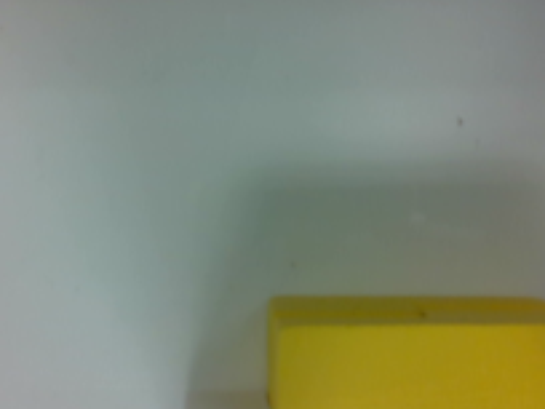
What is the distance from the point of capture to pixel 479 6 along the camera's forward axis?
157 millimetres

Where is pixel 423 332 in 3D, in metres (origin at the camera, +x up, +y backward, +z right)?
(-0.019, -0.125, 0.023)

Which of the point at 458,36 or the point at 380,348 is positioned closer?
the point at 380,348

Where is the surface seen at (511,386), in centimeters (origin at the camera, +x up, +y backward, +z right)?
(-2.7, -12.7, 3.6)

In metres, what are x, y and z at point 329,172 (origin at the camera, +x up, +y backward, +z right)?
(0.006, -0.156, 0.011)

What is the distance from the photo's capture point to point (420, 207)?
15.7 centimetres

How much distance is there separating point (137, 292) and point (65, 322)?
0.048 feet

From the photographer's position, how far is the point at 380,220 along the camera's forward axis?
15.7 cm

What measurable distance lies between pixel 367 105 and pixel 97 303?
6.3 centimetres

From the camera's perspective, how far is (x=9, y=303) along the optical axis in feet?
0.500

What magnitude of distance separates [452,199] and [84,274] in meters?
0.071

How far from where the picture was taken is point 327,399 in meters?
0.125

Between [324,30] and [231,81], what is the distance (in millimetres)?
20

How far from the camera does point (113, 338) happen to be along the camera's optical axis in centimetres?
15.4

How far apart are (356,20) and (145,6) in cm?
4.0

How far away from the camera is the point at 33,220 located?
0.152 m

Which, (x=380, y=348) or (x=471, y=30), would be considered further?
(x=471, y=30)

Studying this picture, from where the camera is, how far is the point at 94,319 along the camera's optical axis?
15.4cm

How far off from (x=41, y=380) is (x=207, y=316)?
0.033 meters

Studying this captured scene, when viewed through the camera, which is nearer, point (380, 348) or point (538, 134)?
point (380, 348)

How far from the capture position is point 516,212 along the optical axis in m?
0.159
